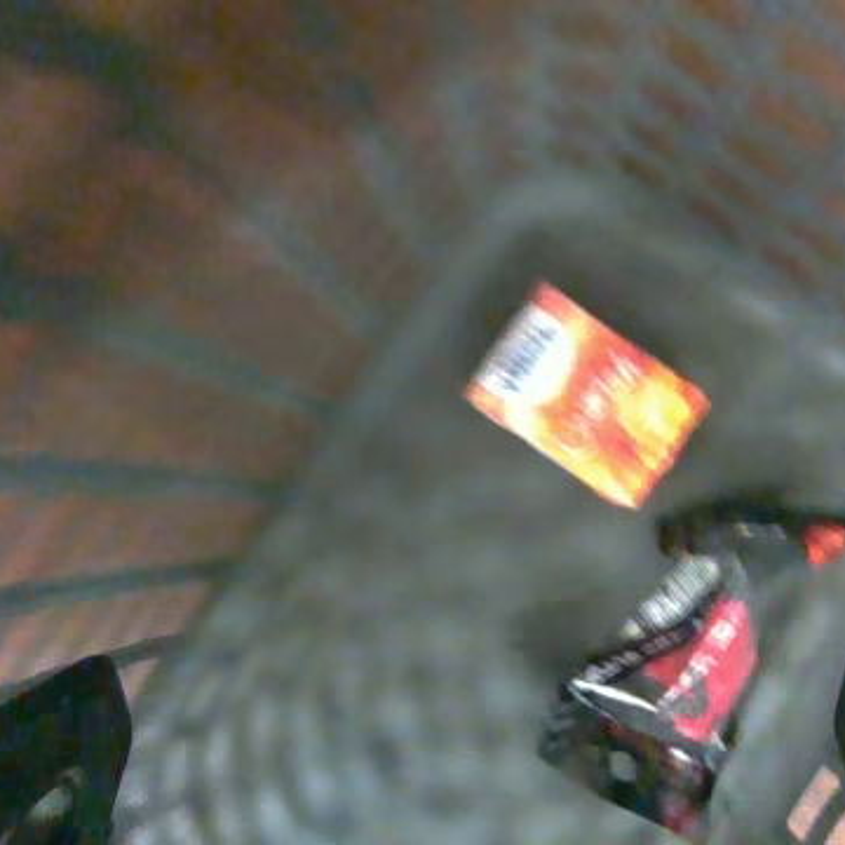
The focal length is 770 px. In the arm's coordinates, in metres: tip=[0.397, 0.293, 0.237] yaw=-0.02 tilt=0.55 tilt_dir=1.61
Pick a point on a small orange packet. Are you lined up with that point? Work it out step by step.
Small orange packet: pixel (571, 388)
Spot straight below the gripper: (501, 554)
Gap right in the image ~ 0.027 m
Gap up in the image ~ 0.067 m
Image right, in the arm's axes = (cos(yaw), sin(yaw)) = (cos(-0.02), sin(-0.02)) = (1.000, -0.020)
Image up, in the arm's axes = (-sin(yaw), cos(yaw)) = (0.020, 1.000)
Move = gap right * image right + gap up * image up = 0.027 * (1.000, -0.020) + 0.067 * (0.020, 1.000) = (0.028, 0.066) m
Goal = tip + move = (0.397, 0.293) + (0.028, 0.066) = (0.425, 0.359) m
Length of the move = sqrt(0.028**2 + 0.066**2) = 0.072 m
Lined up (within 0.02 m)? 0.072 >= 0.02, so no
